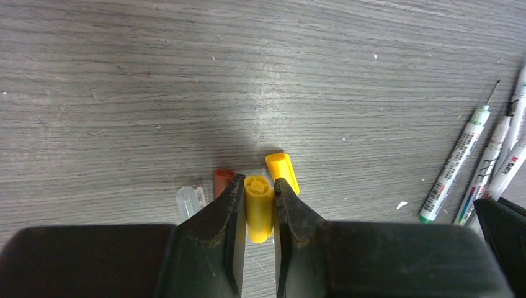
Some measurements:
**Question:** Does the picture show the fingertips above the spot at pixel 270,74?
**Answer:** nope

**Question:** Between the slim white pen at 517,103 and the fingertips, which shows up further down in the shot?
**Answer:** the fingertips

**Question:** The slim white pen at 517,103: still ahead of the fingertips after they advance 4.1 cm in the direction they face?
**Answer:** yep

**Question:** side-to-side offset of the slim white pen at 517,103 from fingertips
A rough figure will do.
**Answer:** right: 21 cm

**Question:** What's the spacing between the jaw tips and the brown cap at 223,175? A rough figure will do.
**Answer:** about 2 cm

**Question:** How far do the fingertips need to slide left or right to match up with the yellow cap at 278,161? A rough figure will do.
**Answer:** right: 1 cm

